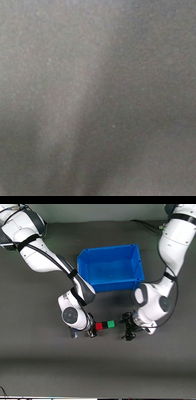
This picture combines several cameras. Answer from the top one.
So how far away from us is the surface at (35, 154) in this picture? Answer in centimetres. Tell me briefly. The surface at (35, 154) lies at roughly 13 cm from the camera.
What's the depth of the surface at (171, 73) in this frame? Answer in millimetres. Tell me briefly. The depth of the surface at (171, 73) is 123 mm.
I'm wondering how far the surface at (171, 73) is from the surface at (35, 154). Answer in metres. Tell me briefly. distance from the surface at (35, 154) to the surface at (171, 73) is roughly 0.05 m
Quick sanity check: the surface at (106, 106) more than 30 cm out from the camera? no
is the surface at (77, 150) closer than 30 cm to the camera yes
